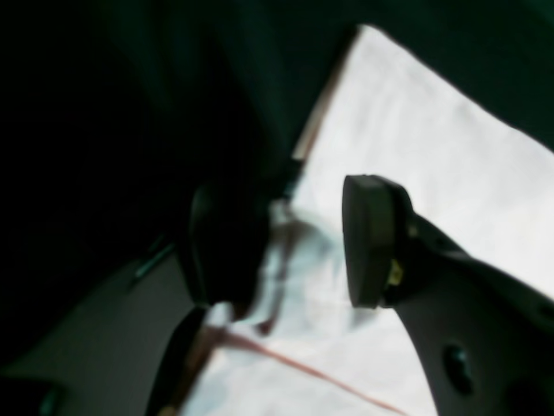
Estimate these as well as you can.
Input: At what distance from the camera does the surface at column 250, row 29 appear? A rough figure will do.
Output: 6 inches or so.
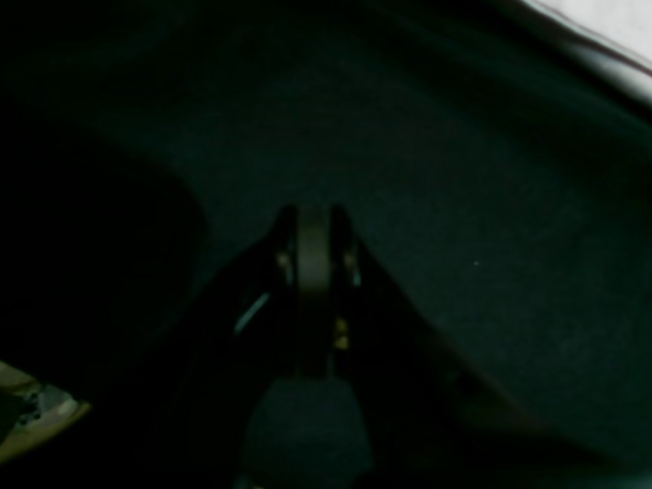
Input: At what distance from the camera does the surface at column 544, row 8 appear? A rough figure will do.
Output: 7 inches or so.
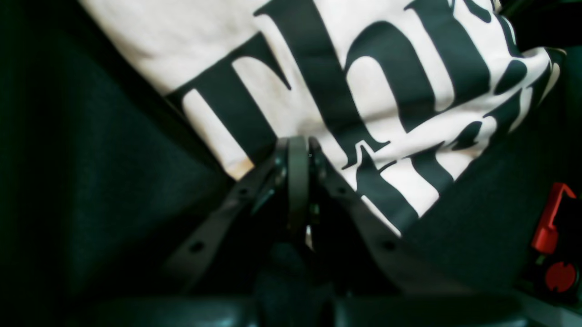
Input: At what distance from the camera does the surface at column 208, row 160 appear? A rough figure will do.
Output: 5 inches or so.
